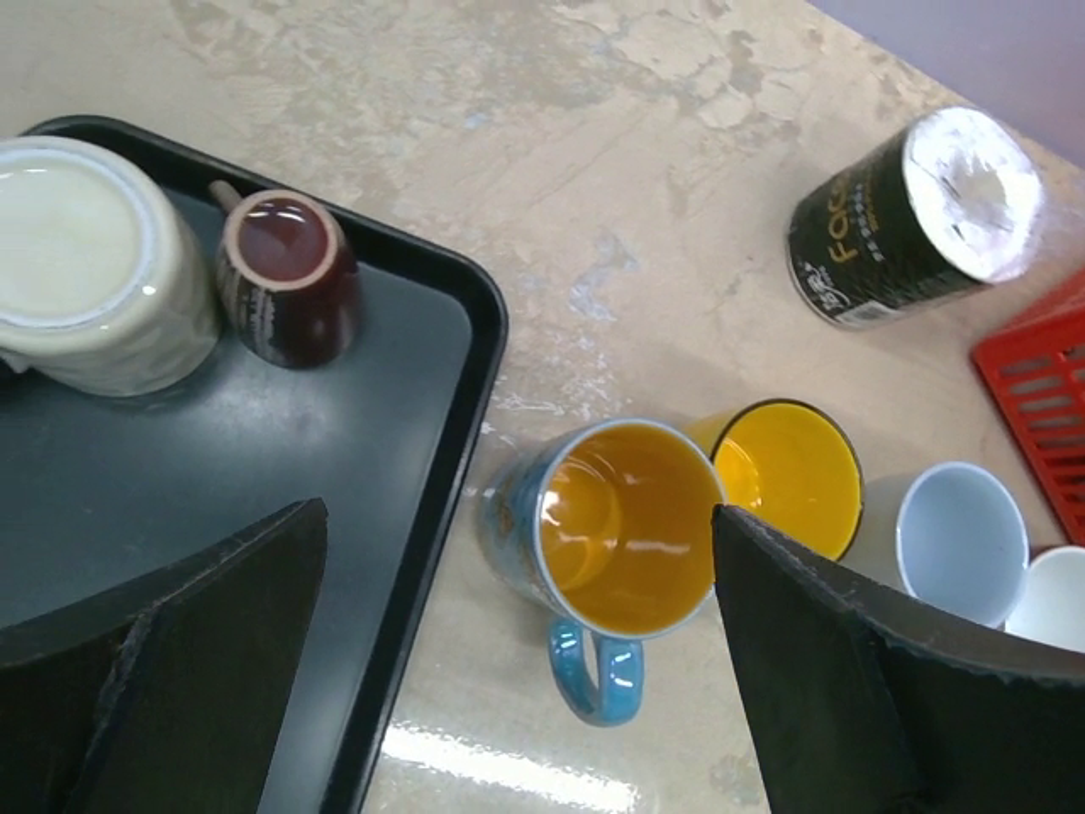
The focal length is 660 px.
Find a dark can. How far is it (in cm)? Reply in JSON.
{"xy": [924, 224], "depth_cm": 33.7}
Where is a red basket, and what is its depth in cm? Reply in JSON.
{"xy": [1029, 363], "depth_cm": 42.8}
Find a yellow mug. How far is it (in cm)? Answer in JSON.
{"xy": [785, 462], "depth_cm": 35.8}
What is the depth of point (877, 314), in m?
0.409
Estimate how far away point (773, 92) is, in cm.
45.3
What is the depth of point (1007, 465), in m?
0.469
